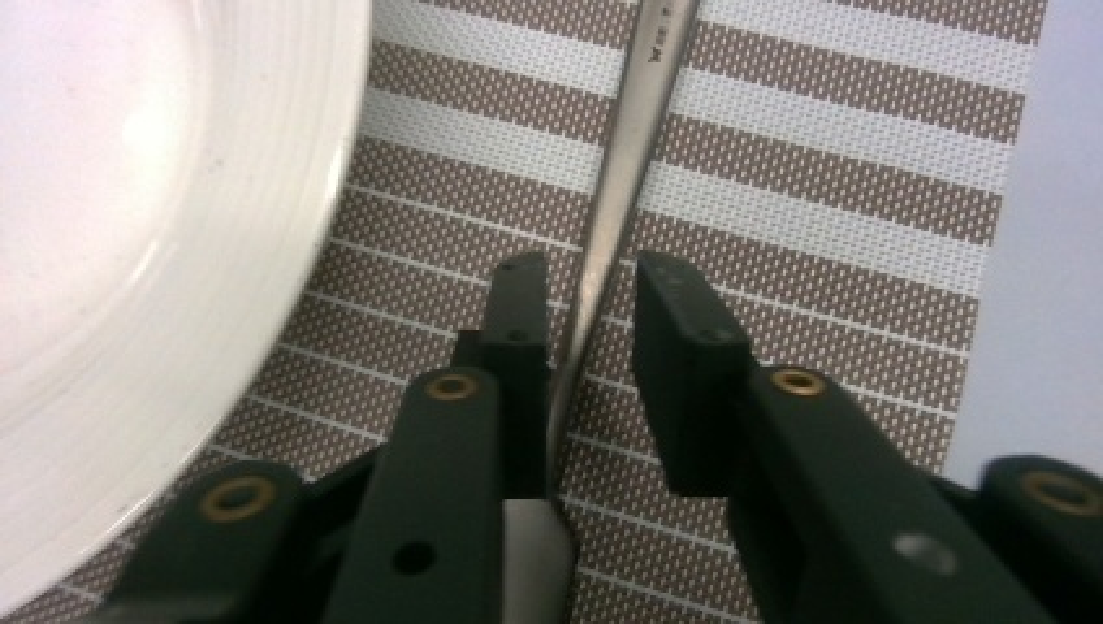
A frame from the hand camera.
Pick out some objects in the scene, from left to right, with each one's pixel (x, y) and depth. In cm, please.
1. white plate: [172, 172]; 11.8 cm
2. brown striped placemat: [836, 170]; 12.1 cm

